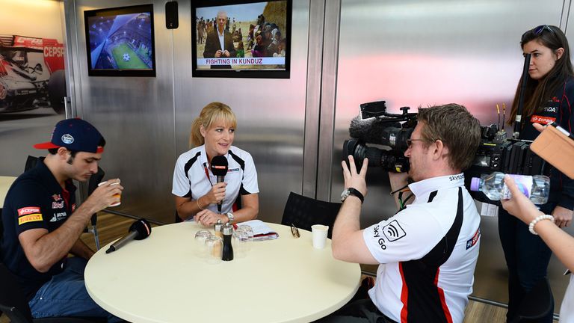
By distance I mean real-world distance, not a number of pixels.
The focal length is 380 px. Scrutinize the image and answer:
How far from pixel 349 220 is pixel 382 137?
1.45ft

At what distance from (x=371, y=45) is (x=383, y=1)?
0.34 metres

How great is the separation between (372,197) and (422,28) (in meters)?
1.41

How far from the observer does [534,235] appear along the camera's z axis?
2.14m

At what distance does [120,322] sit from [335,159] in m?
2.22

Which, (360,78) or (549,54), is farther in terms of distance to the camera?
(360,78)

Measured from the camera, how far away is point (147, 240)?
1837 millimetres

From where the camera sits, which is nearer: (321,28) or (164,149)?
(321,28)

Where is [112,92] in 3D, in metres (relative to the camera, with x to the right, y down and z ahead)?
(-2.11, -0.84, 4.61)

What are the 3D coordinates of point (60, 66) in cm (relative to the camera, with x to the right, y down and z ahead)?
(-292, -122, 491)

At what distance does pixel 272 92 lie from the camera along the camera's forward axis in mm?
3590

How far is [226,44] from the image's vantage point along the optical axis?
374 cm

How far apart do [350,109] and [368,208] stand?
0.87 metres

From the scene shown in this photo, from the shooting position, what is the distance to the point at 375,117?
1827 millimetres

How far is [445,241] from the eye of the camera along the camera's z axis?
129cm

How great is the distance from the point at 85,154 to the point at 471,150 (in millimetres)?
1727

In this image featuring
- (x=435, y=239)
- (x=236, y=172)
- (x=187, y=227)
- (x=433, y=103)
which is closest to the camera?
(x=435, y=239)

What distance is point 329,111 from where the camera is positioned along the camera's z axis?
334cm

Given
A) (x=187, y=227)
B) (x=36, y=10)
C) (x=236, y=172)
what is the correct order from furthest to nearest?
1. (x=36, y=10)
2. (x=236, y=172)
3. (x=187, y=227)

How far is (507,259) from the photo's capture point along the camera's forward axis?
2342 millimetres

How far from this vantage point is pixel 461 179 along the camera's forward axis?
4.72 ft

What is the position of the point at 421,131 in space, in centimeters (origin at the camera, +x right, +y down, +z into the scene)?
(51, -11, 143)

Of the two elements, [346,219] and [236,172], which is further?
[236,172]
